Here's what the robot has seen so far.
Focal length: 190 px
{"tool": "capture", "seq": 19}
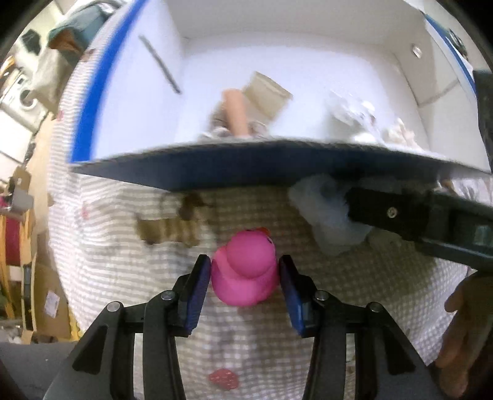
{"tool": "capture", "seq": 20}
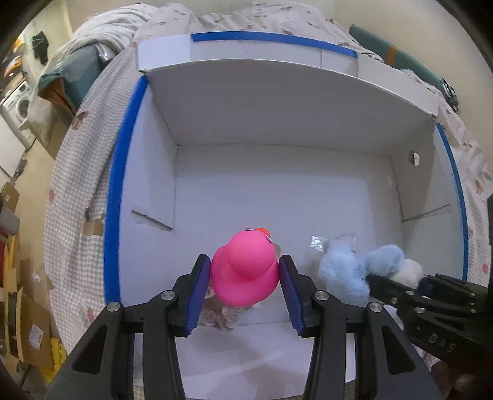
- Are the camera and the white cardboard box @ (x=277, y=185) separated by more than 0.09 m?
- yes
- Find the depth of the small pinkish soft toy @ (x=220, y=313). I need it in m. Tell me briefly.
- Close to 0.167 m.
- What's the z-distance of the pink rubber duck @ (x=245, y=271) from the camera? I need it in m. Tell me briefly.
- Maybe 0.097 m.
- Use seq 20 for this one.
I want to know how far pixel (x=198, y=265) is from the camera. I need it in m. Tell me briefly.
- Looks like 0.102 m.
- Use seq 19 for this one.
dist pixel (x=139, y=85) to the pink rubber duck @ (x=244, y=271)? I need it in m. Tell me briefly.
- They're about 0.140 m apart.
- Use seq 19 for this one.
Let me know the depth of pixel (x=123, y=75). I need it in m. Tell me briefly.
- About 0.076 m.
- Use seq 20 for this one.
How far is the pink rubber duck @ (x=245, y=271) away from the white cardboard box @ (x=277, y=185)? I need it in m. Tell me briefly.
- It's about 0.140 m.
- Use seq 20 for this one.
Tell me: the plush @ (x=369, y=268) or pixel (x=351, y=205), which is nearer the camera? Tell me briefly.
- The plush @ (x=369, y=268), it seems.
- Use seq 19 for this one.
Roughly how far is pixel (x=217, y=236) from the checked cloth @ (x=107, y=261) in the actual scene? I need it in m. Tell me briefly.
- Straight line: 0.115 m.
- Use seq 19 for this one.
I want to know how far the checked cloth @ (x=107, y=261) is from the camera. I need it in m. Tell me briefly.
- Its depth is about 0.144 m.
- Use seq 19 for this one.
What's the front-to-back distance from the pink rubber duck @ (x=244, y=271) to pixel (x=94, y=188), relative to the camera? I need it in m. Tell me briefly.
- The gap is 0.069 m.
